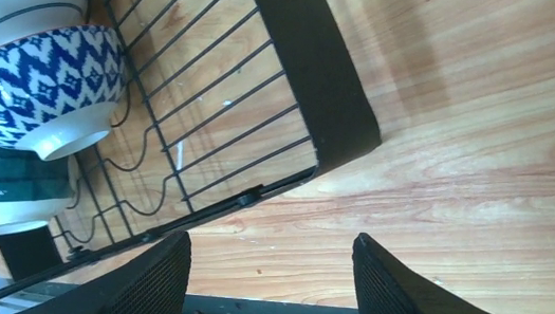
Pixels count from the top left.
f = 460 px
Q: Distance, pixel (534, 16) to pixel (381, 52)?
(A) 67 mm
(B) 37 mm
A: (A) 67 mm
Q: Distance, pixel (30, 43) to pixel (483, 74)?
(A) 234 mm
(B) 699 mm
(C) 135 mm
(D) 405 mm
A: (A) 234 mm
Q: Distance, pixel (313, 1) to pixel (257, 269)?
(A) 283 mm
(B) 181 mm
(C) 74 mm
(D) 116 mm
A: (B) 181 mm
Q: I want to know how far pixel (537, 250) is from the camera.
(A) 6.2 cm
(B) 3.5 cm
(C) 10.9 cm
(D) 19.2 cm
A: (D) 19.2 cm
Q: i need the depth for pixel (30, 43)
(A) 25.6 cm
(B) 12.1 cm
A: (A) 25.6 cm
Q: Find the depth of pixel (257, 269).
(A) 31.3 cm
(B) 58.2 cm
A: (A) 31.3 cm
